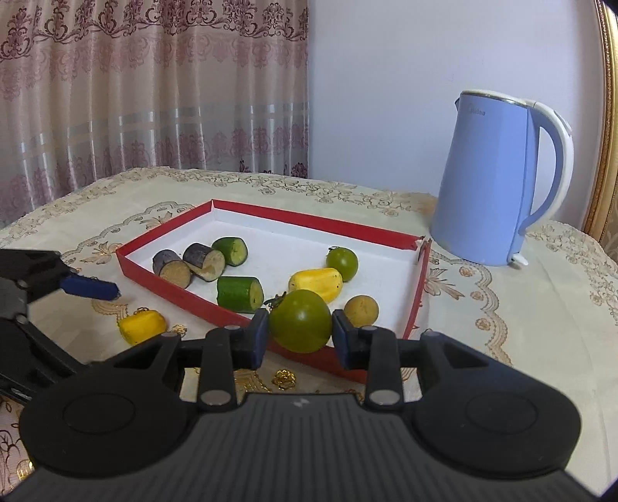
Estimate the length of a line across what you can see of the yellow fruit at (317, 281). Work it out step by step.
Actual size ≈ 4.9 cm
Edge pixels: (293, 274), (341, 289)
Size in pixels = √((341 - 293)² + (289 - 274)²) = 50 px
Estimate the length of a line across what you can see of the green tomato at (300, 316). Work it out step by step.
Actual size ≈ 3.1 cm
Edge pixels: (300, 289), (300, 353)
Size in pixels = 353 - 289 = 64 px
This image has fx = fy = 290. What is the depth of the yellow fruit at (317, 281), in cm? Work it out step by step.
Depth = focal length × actual size / size in pixels = 290 × 4.9 / 50 = 28.4 cm
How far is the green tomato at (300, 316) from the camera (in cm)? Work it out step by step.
Depth = focal length × actual size / size in pixels = 290 × 3.1 / 64 = 14.0 cm
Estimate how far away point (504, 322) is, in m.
0.238
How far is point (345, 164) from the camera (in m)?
1.272
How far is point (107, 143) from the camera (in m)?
0.851
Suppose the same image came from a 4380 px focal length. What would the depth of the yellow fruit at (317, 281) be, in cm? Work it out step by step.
Depth = focal length × actual size / size in pixels = 4380 × 4.9 / 50 = 429.2 cm
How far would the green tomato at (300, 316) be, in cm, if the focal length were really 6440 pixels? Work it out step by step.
Depth = focal length × actual size / size in pixels = 6440 × 3.1 / 64 = 311.9 cm
